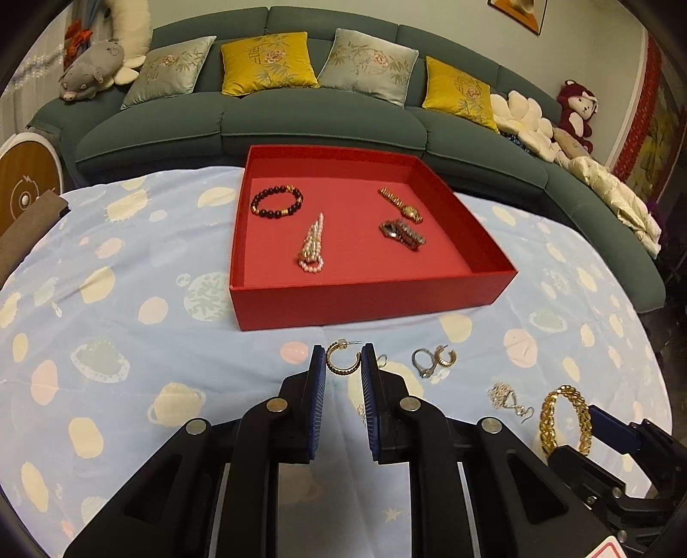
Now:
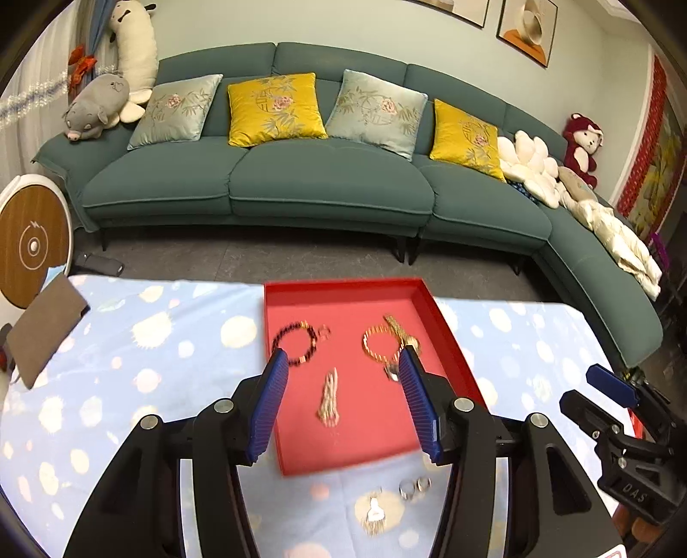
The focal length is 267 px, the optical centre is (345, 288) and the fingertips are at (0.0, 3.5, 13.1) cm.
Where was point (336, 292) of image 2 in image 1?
[326, 162]
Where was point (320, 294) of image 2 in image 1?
[309, 162]
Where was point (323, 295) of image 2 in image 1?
[311, 164]
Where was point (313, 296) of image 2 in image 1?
[301, 166]
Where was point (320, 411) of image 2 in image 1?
[300, 254]
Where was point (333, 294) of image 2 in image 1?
[322, 163]
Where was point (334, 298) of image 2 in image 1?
[323, 170]
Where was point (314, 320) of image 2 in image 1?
[301, 186]
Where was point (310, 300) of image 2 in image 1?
[298, 172]
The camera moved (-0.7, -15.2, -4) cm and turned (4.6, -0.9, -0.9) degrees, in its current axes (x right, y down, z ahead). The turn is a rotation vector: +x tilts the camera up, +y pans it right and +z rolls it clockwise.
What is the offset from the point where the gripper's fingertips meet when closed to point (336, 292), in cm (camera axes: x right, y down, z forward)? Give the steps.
Same point in image 1: (326, 162)
Lens distortion: too large to triangulate
Estimated depth: about 38.7 cm
Right of the camera = (x - centre x) * depth / focal length = (336 - 345) * 38.7 / 267 = -1.3 cm
Down from the camera = (y - centre y) * depth / focal length = (292 - 288) * 38.7 / 267 = 0.6 cm
Offset = (right, down, depth) - fingertips = (-1.3, 0.6, 38.7) - (0.0, 3.5, 13.1) = (-1.3, -2.9, 25.6) cm
Between the fingers? no
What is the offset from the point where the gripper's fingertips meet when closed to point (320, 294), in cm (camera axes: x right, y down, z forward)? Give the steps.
Same point in image 1: (309, 162)
Lens distortion: too large to triangulate
Estimated depth: about 38.1 cm
Right of the camera: about -3.4 cm
Down from the camera: about 0.8 cm
Offset = (right, down, depth) - fingertips = (-3.4, 0.8, 38.1) - (0.0, 3.5, 13.1) = (-3.4, -2.7, 25.0) cm
Between the fingers? no
